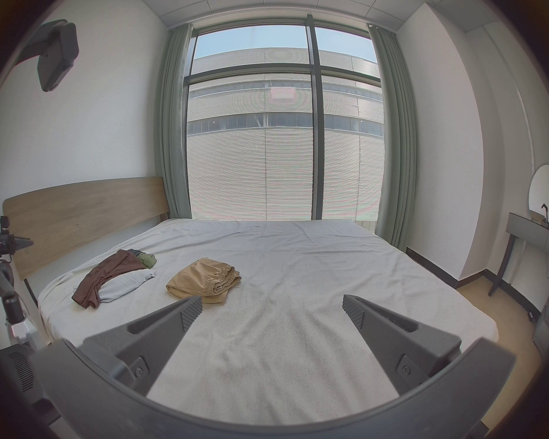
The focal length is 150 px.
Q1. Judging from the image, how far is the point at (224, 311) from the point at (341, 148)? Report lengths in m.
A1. 1.6 m

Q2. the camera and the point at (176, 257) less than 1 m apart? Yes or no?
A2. yes

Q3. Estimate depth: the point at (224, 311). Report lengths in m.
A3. 0.4 m

